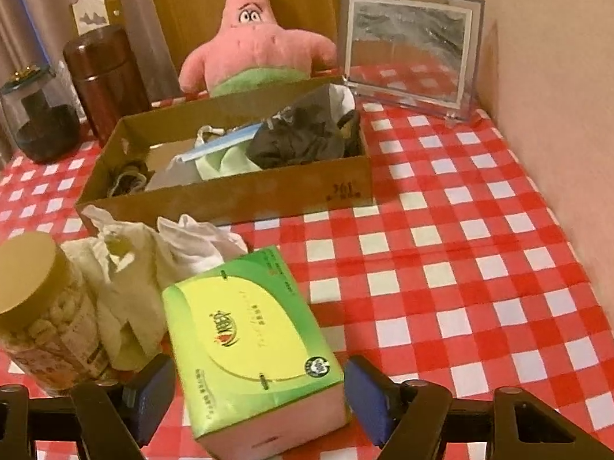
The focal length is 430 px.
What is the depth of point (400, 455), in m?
0.07
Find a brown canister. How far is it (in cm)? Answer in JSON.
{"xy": [99, 57], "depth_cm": 57.0}
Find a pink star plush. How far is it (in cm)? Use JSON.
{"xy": [253, 52], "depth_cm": 55.7}
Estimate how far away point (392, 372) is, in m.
0.32
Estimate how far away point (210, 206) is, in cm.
46.4
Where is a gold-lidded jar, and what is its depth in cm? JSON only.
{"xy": [25, 291], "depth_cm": 28.2}
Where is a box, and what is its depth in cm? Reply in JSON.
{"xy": [259, 372], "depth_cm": 25.4}
